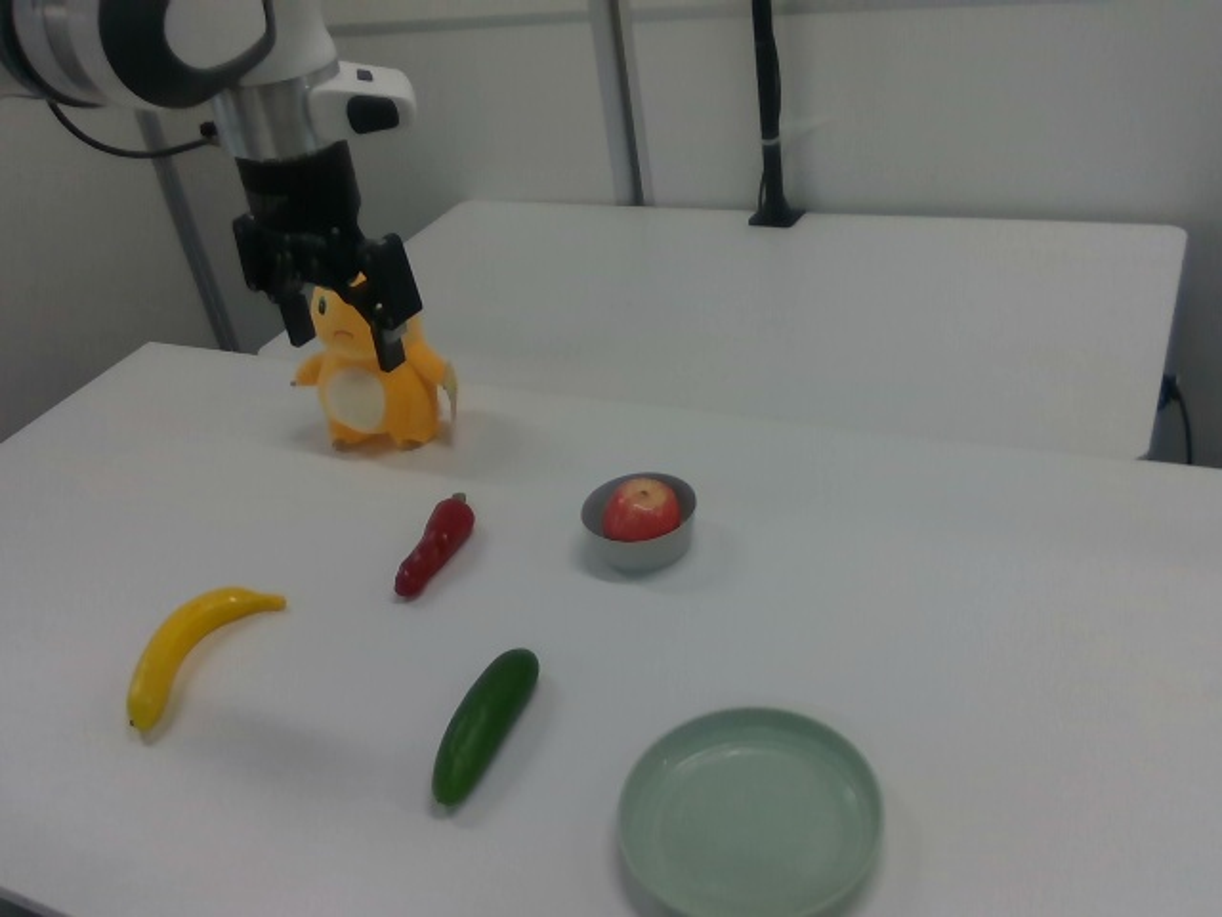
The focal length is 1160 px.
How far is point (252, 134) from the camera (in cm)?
73.9
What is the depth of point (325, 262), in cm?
81.1
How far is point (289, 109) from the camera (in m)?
0.733
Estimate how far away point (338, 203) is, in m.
0.788
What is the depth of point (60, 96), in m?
0.683
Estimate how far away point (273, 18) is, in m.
0.701
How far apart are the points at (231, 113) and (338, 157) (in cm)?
7.4
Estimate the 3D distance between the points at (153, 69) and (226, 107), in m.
0.101
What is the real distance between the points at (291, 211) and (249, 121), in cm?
6.5
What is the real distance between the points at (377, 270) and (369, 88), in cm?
11.8
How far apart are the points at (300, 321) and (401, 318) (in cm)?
12.1
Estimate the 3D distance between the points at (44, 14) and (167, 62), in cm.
7.2
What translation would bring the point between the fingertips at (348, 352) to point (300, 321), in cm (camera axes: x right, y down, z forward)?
-3.9, -2.4, 1.0
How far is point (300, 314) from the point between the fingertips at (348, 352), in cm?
4.9
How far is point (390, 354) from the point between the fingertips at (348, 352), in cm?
5.5
